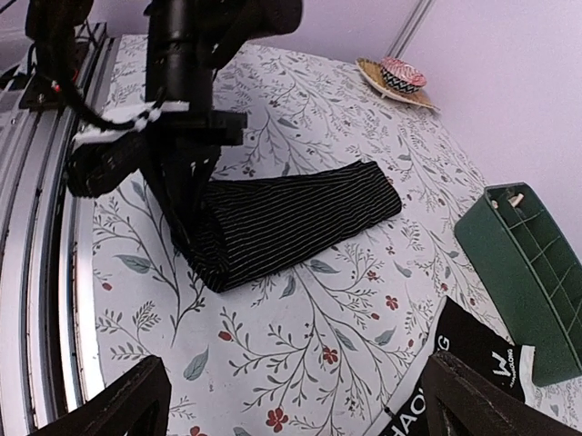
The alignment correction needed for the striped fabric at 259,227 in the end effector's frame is 3.1 centimetres left and 4.4 centimetres down.
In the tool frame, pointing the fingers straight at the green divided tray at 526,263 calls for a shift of 29.1 centimetres right and 9.8 centimetres down.
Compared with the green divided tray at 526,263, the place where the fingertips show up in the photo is lower.
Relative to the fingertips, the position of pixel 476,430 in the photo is lower.
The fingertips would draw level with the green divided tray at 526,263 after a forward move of 19.0 centimetres.
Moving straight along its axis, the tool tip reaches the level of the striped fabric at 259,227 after 19.0 centimetres.
